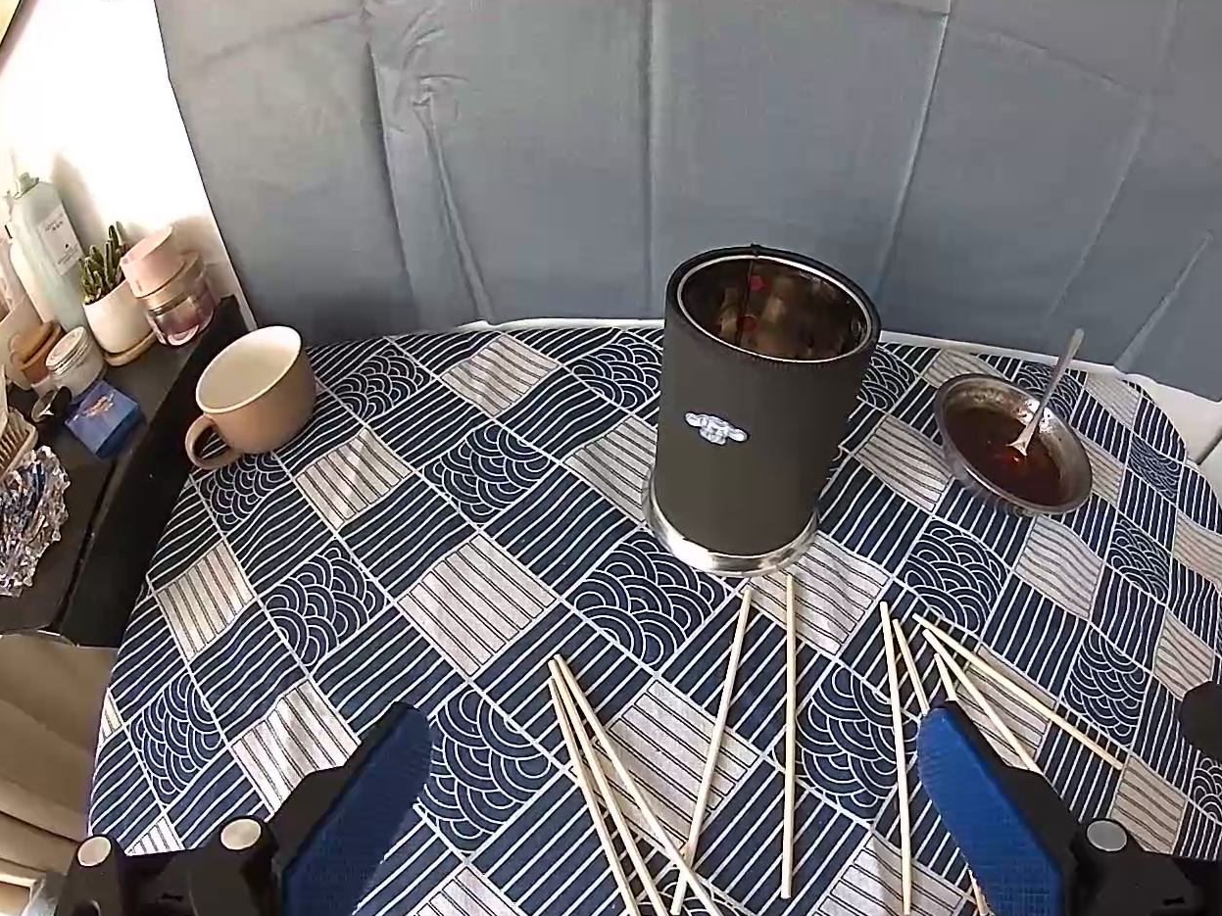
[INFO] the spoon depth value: 43.6 cm.
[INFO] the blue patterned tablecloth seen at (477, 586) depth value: 35.6 cm.
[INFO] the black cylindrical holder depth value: 27.8 cm.
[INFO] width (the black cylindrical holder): 9.8 cm.
